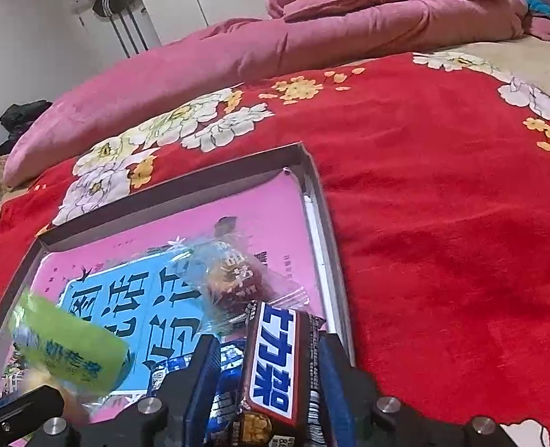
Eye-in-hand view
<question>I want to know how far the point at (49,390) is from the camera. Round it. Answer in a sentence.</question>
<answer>Looking through the camera, the point at (49,390) is about 12 centimetres away.</answer>
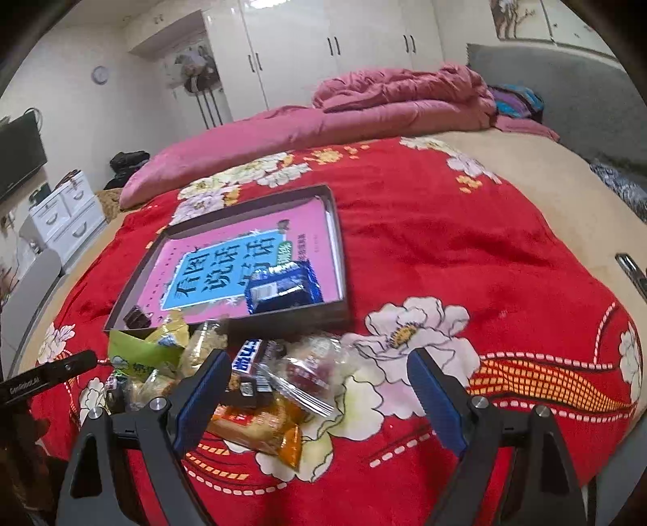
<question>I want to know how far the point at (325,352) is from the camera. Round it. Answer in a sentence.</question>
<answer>Looking through the camera, the point at (325,352) is about 15 centimetres away.</answer>
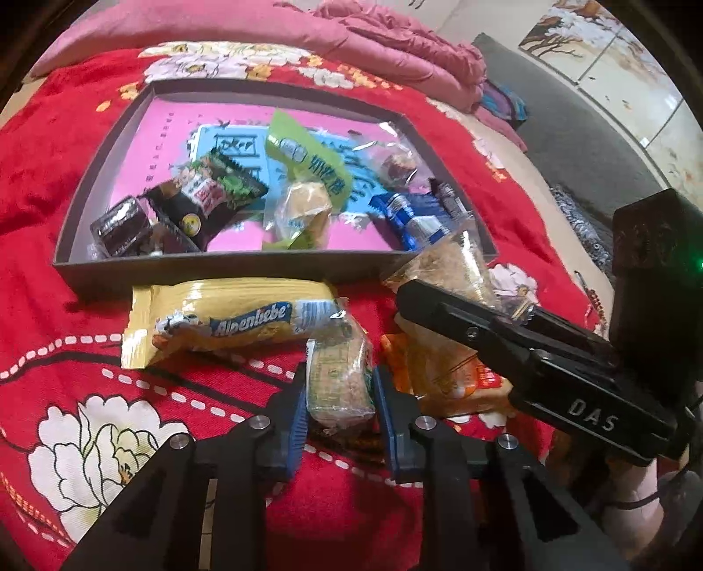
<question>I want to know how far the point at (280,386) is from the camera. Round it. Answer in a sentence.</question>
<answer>Looking through the camera, the point at (280,386) is about 12 centimetres away.</answer>
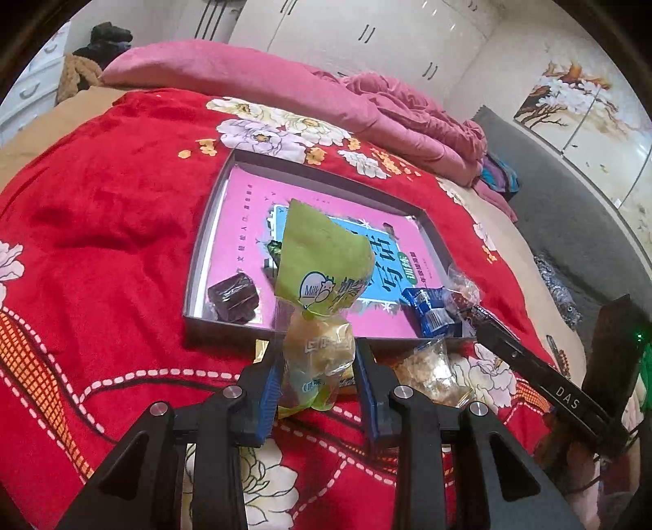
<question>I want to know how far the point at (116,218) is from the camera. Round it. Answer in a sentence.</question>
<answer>Looking through the camera, the point at (116,218) is about 17 centimetres away.</answer>
